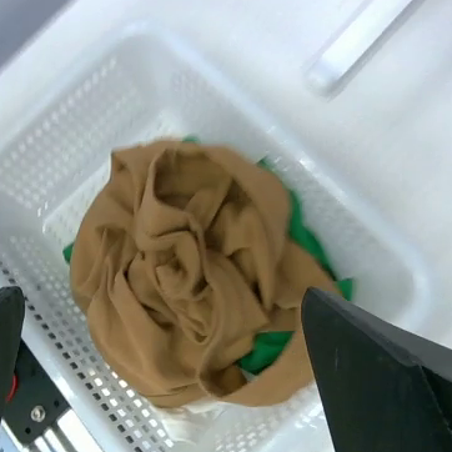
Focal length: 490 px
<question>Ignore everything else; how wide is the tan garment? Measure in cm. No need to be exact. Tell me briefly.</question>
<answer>Maybe 21 centimeters.</answer>
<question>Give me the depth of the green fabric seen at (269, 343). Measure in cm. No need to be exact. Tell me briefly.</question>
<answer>Around 38 centimeters.</answer>
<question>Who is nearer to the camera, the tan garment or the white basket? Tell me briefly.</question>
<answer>It looks like the tan garment is nearer.</answer>
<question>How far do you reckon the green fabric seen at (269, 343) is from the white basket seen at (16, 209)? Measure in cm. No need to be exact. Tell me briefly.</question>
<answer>I get 28 centimeters.</answer>
